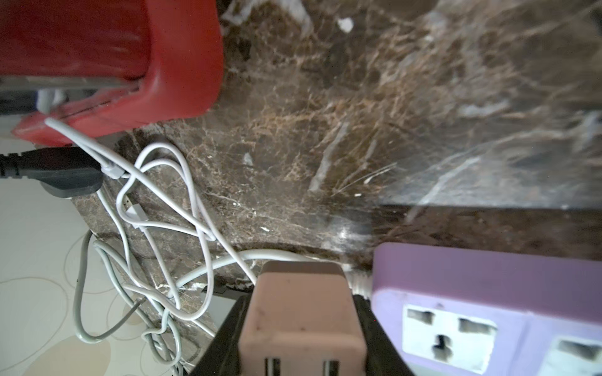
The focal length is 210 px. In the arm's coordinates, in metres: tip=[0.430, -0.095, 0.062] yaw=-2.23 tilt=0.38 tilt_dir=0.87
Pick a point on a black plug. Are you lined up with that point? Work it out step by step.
Black plug: at (65, 173)
Going straight down, the gripper lands at: (326, 238)
Gap right in the picture ≈ -0.192 m
Gap up in the picture ≈ 0.029 m
Picture right, in the arm's axes = (cos(yaw), sin(yaw)) = (cos(-2.23), sin(-2.23)) = (-0.612, -0.790)
Picture up, in the arm's axes = (-sin(yaw), cos(yaw)) = (0.790, -0.612)
Move = gap right × picture right + gap up × picture up = -0.192 × (-0.612, -0.790) + 0.029 × (0.790, -0.612) = (0.140, 0.134) m
Goal = tip + move = (0.430, -0.095) + (0.140, 0.134) = (0.570, 0.039) m
Length of the move = √(0.140² + 0.134²) = 0.194 m
Lined up (within 0.02 m)? 0.194 ≥ 0.02, so no
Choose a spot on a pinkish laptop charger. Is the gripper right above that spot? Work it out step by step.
Pinkish laptop charger: at (301, 319)
Going straight down, the gripper lands at: (326, 238)
Gap right in the picture ≈ 0.008 m, ignoring height (the point only appears left of the landing spot because of the viewpoint)
Gap up in the picture ≈ 0.019 m, ignoring height (the point only appears below the landing spot because of the viewpoint)
Picture right, in the arm's axes = (cos(yaw), sin(yaw)) = (cos(-2.23), sin(-2.23)) = (-0.612, -0.790)
Picture up, in the arm's axes = (-sin(yaw), cos(yaw)) = (0.790, -0.612)
Move = gap right × picture right + gap up × picture up = 0.008 × (-0.612, -0.790) + 0.019 × (0.790, -0.612) = (0.010, -0.018) m
Goal = tip + move = (0.430, -0.095) + (0.010, -0.018) = (0.440, -0.113) m
Length of the move = √(0.010² + (-0.018)²) = 0.021 m
Lined up (within 0.02 m)? 0.021 ≥ 0.02, so no
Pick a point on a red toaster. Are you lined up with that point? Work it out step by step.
Red toaster: at (130, 48)
Going straight down, the gripper lands at: (326, 238)
Gap right in the picture ≈ -0.063 m
Gap up in the picture ≈ 0.096 m
Picture right, in the arm's axes = (cos(yaw), sin(yaw)) = (cos(-2.23), sin(-2.23)) = (-0.612, -0.790)
Picture up, in the arm's axes = (-sin(yaw), cos(yaw)) = (0.790, -0.612)
Move = gap right × picture right + gap up × picture up = -0.063 × (-0.612, -0.790) + 0.096 × (0.790, -0.612) = (0.114, -0.009) m
Goal = tip + move = (0.430, -0.095) + (0.114, -0.009) = (0.544, -0.104) m
Length of the move = √(0.114² + (-0.009)²) = 0.114 m
Lined up (within 0.02 m)? 0.114 ≥ 0.02, so no
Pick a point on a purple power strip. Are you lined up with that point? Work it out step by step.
Purple power strip: at (488, 276)
Going straight down, the gripper lands at: (326, 238)
Gap right in the picture ≈ 0.074 m
Gap up in the picture ≈ 0.018 m, ignoring height (the point only appears below the landing spot because of the viewpoint)
Picture right, in the arm's axes = (cos(yaw), sin(yaw)) = (cos(-2.23), sin(-2.23)) = (-0.612, -0.790)
Picture up, in the arm's axes = (-sin(yaw), cos(yaw)) = (0.790, -0.612)
Move = gap right × picture right + gap up × picture up = 0.074 × (-0.612, -0.790) + 0.018 × (0.790, -0.612) = (-0.031, -0.069) m
Goal = tip + move = (0.430, -0.095) + (-0.031, -0.069) = (0.399, -0.164) m
Length of the move = √((-0.031)² + (-0.069)²) = 0.076 m
Lined up (within 0.02 m)? 0.076 ≥ 0.02, so no
